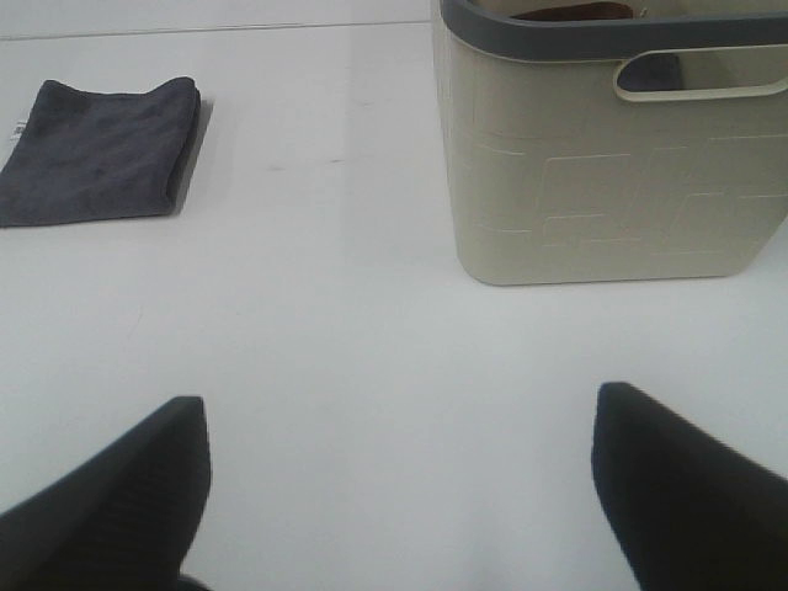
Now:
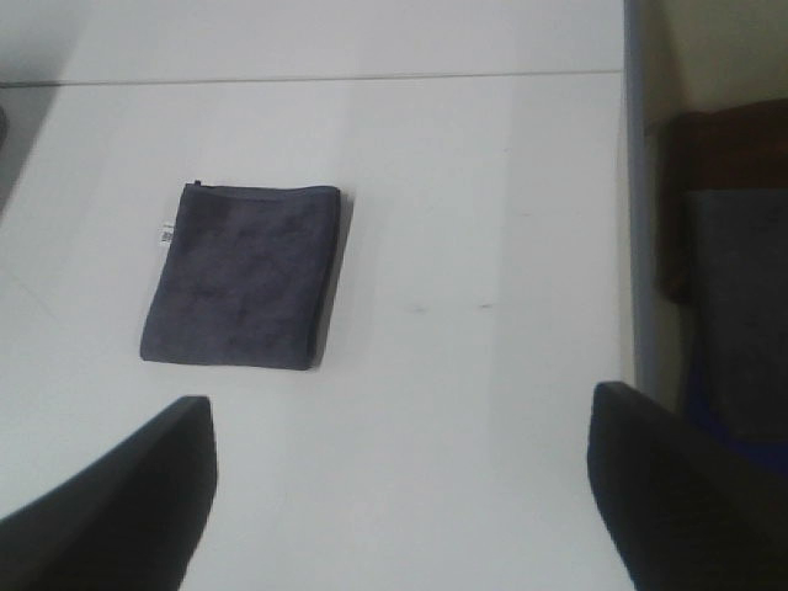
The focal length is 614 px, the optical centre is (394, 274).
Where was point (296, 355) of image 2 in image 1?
[155, 196]
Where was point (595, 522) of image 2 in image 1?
[442, 286]
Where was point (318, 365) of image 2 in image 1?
[179, 212]
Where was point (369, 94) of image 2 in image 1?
[226, 40]
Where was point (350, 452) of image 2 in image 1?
[212, 271]
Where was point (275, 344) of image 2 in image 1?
[134, 187]
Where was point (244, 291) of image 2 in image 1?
[102, 158]
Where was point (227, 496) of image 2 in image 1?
[77, 322]
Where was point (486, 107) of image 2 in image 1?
[328, 44]
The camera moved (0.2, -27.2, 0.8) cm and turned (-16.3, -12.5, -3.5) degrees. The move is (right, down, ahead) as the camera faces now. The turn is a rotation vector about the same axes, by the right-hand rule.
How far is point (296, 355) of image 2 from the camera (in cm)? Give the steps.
Same point in image 1: (155, 196)
Lens distortion: small
Corrected for the turn = (155, 196) rotated by (16.3, 12.5, 3.5) degrees = (298, 5)
Parallax in y = 5 − 355 = -350 px
Pixels from centre = 5 − 274 = -269 px
Depth = (focal length × move down − pixels from centre × move ahead) / parallax = (614 × (-27.2) − (-269) × 0.8) / (-350) = (-16700.8 − (-215.2)) / (-350) = -16485.6 / (-350) = 47.1 cm
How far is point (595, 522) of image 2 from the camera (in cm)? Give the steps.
Same point in image 1: (442, 286)
Lens distortion: small
Corrected for the turn = (442, 286) rotated by (16.3, 12.5, 3.5) degrees = (591, 111)
Parallax in y = 111 − 522 = -411 px
Pixels from centre = 111 − 274 = -163 px
Depth = (focal length × move down − pixels from centre × move ahead) / parallax = (614 × (-27.2) − (-163) × 0.8) / (-411) = (-16700.8 − (-130.4)) / (-411) = -16570.4 / (-411) = 40.3 cm
